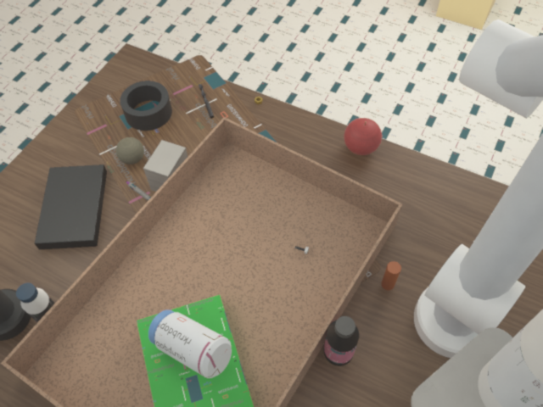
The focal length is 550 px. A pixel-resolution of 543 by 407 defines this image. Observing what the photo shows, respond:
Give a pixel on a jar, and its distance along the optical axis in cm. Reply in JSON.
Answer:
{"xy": [190, 342], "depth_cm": 82.5}

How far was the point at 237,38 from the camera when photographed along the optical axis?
2.71 m

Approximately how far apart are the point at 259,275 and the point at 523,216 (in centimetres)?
48.9

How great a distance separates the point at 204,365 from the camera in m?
0.81

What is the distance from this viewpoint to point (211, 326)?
0.93 metres

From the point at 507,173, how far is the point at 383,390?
1.60 metres

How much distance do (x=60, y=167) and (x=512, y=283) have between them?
2.850 ft

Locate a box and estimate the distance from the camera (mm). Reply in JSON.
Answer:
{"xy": [71, 207], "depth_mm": 1075}

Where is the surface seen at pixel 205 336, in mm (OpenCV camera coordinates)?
(-99, 199, 828)

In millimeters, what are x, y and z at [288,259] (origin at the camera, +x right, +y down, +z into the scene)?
(32, 104, 1029)

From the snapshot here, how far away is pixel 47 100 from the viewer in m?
2.50

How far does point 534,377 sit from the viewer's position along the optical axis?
57.8 centimetres

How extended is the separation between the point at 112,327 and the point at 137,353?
0.07 m

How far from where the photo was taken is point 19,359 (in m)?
0.89

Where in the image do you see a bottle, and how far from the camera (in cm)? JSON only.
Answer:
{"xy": [34, 300], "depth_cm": 89.4}

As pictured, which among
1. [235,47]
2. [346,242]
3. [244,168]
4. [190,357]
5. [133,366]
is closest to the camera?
[190,357]

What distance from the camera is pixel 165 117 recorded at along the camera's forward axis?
120.6cm

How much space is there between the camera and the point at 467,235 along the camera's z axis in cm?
105.5

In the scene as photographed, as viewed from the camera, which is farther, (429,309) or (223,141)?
(223,141)

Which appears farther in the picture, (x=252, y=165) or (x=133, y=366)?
(x=252, y=165)
